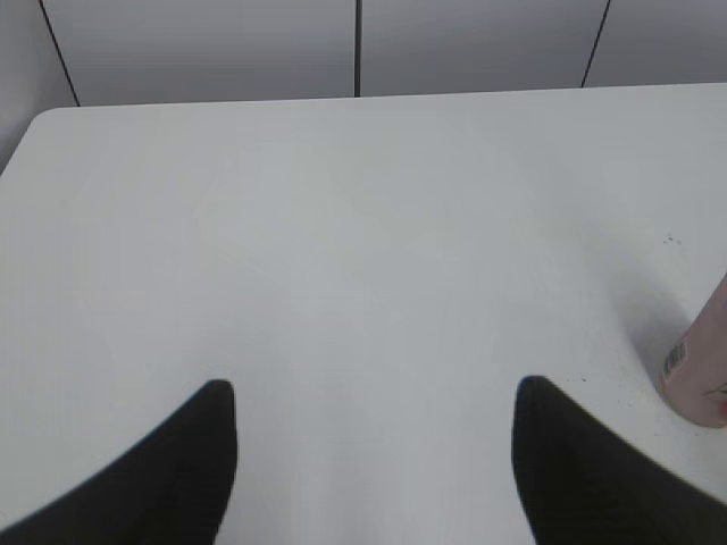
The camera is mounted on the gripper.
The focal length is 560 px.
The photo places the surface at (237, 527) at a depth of 336 mm.
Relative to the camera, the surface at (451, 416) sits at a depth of 392 mm.
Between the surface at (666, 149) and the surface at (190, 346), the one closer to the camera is the surface at (190, 346).
